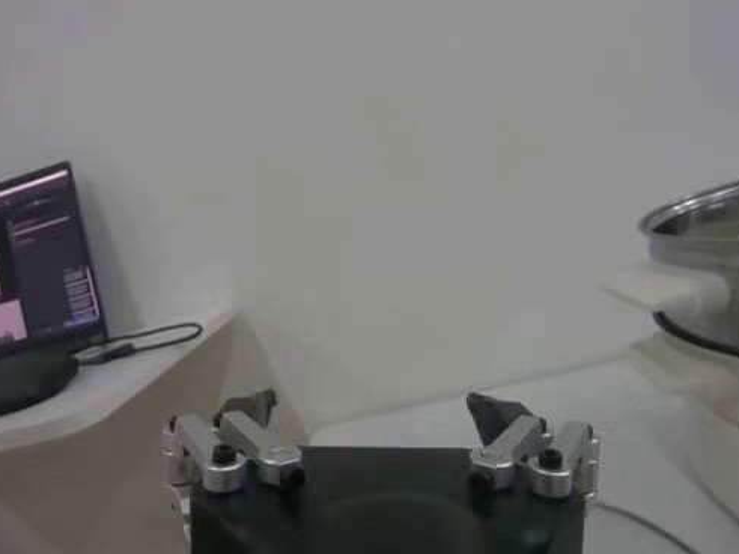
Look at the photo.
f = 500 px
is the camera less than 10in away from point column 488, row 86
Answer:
no
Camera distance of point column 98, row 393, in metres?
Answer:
Close to 0.413m.
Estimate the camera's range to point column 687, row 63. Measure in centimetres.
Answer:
The depth is 59.6cm.
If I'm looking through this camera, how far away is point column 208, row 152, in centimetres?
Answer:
I'd estimate 67.7cm.
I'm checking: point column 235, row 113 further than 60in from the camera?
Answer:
no
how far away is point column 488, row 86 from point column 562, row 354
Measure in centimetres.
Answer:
~36.3cm
